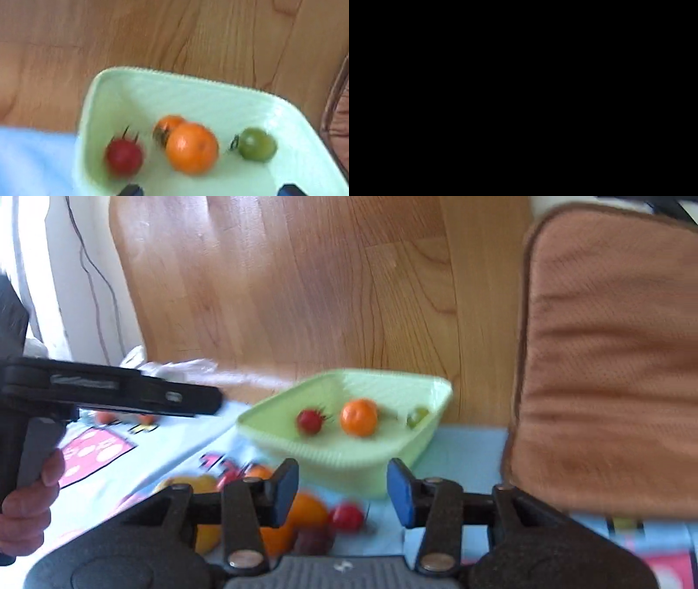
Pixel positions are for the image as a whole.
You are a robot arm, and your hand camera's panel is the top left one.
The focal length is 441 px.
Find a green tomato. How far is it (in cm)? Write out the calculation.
Location: (257, 144)
Opposite edges: (237, 134), (273, 157)
Size in the image = sqrt((273 - 237)^2 + (157 - 134)^2) = 43 px
Actual size: about 3.6 cm
Depth = focal length * actual size / size in the image = 441 * 3.6 / 43 = 36.9 cm
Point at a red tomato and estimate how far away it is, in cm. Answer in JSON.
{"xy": [123, 154], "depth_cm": 29.7}
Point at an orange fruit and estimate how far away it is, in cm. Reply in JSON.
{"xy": [191, 147], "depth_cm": 31.3}
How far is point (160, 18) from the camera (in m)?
0.36
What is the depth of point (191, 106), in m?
0.37
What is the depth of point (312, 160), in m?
0.33
